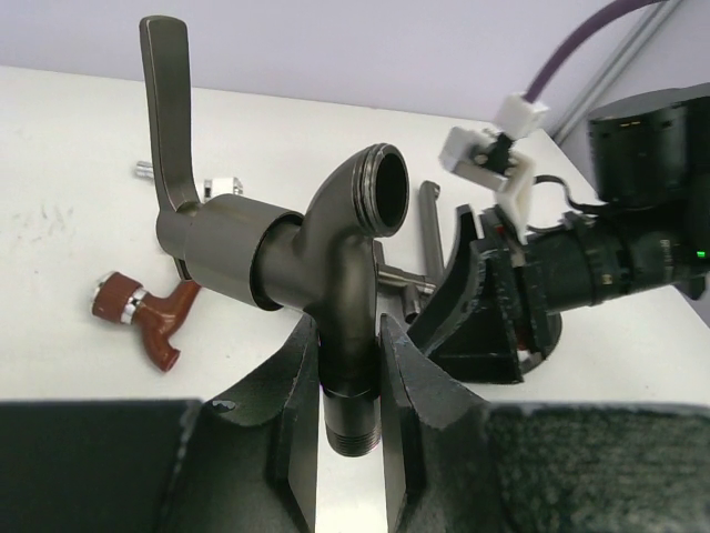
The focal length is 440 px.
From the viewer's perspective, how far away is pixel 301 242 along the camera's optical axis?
0.348 feet

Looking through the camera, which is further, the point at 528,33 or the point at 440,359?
the point at 528,33

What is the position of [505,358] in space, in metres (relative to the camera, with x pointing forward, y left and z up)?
(0.289, -0.098, -0.056)

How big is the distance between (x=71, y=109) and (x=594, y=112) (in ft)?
1.675

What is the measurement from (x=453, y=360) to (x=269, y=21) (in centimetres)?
47.3

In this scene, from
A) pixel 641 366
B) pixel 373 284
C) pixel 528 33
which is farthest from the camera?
pixel 528 33

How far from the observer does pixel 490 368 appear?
29.5 centimetres

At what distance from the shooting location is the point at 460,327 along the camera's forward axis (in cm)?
29.3

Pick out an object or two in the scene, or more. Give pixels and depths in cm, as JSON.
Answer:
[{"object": "red faucet", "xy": [150, 317], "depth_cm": 33.9}, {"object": "grey-brown metal faucet", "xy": [321, 257], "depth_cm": 10.3}]

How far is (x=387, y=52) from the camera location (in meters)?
0.627

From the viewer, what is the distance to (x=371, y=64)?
0.634 meters

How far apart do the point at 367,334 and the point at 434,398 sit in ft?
0.132

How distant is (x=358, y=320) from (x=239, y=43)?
0.549 m

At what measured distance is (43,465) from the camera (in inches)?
1.27

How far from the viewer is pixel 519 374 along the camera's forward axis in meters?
0.287

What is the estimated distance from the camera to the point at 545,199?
0.710 m

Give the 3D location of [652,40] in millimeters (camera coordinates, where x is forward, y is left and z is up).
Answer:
(737, -505, 398)

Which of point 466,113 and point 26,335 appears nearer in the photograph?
point 26,335
